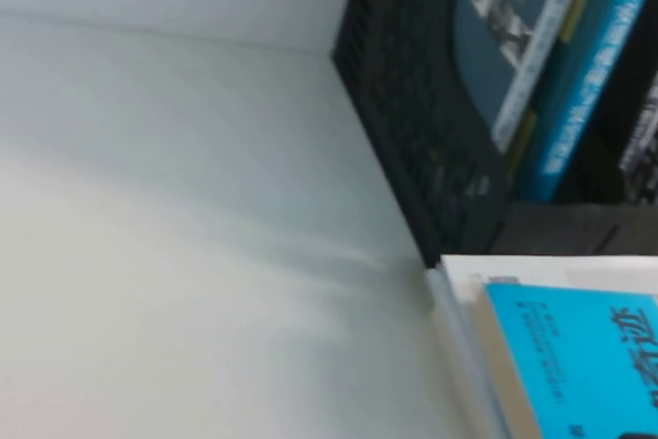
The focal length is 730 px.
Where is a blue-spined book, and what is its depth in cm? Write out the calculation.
Position in the image: (582, 61)
Endpoints: (540, 80), (594, 105)
Size in the image = √((594 − 540)² + (105 − 80)²) = 60 px
True size ≈ 3.2 cm
Depth = focal length × true size ÷ size in the image = 730 × 3.2 ÷ 60 = 38.9 cm
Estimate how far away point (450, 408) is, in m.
0.411
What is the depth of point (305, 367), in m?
0.398
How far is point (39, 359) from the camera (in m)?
0.350
